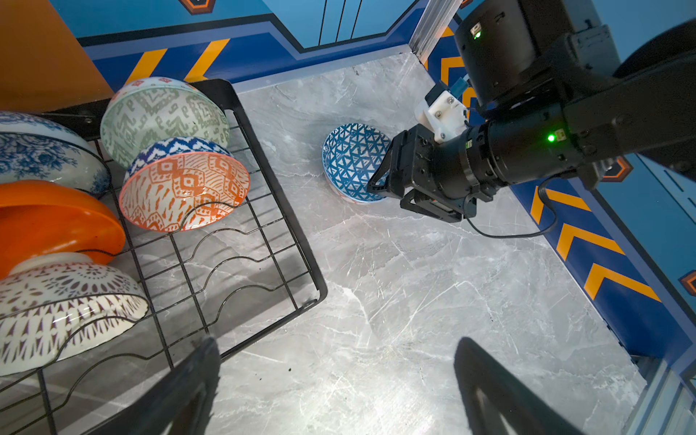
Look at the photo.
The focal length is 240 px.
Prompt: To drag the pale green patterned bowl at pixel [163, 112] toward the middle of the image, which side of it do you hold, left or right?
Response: right

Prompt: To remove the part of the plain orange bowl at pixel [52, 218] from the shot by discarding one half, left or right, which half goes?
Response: left

